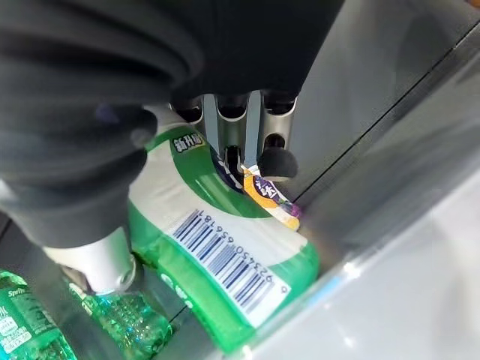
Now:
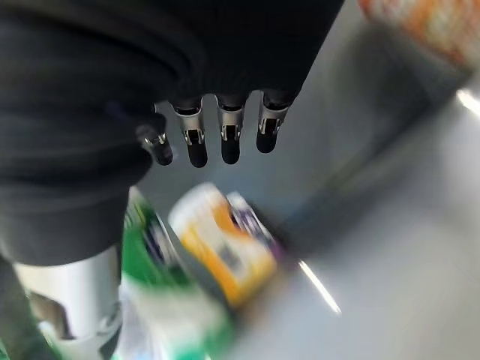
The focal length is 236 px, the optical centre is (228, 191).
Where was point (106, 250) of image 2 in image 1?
on the gripper
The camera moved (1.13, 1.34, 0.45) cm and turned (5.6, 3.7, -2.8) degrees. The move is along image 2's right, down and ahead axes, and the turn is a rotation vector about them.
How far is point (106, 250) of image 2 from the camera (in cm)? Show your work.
Match in image 1: it moves with the camera, so can't triangulate
Depth by eye ≈ 6.8 cm
